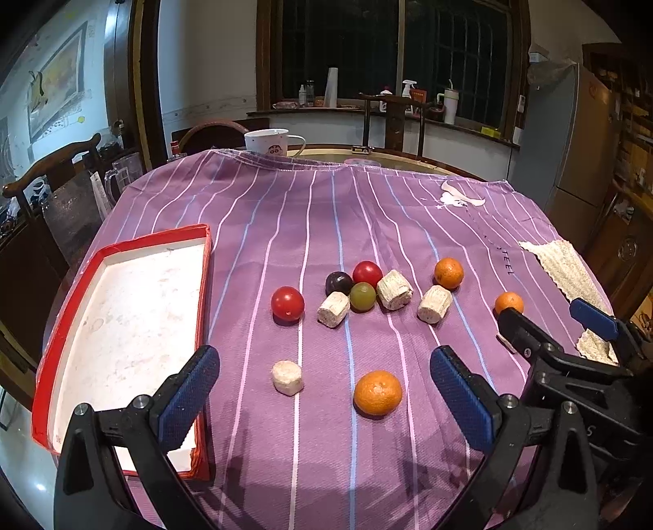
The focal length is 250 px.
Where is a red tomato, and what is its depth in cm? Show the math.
Location: (288, 304)
Edge pixels: (287, 286), (287, 321)
Span in pixels = 321 − 286 = 35 px
Physical span ≈ 3.1 cm
Distance = focal length × physical span / span in pixels = 250 × 3.1 / 35 = 22.1 cm
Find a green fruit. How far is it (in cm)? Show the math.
Location: (362, 297)
Edge pixels: (360, 282), (365, 312)
Span in pixels = √((365 − 360)² + (312 − 282)²) = 30 px
Physical span ≈ 2.9 cm
Distance = focal length × physical span / span in pixels = 250 × 2.9 / 30 = 24.2 cm
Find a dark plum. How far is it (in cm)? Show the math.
Location: (338, 282)
Edge pixels: (325, 283), (353, 283)
Span in pixels = 353 − 325 = 28 px
Physical span ≈ 2.8 cm
Distance = focal length × physical span / span in pixels = 250 × 2.8 / 28 = 25.0 cm
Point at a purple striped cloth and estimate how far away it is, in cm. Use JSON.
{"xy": [310, 212], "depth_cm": 38.7}
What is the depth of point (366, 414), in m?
0.162
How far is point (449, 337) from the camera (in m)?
0.215
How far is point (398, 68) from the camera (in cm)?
117.1
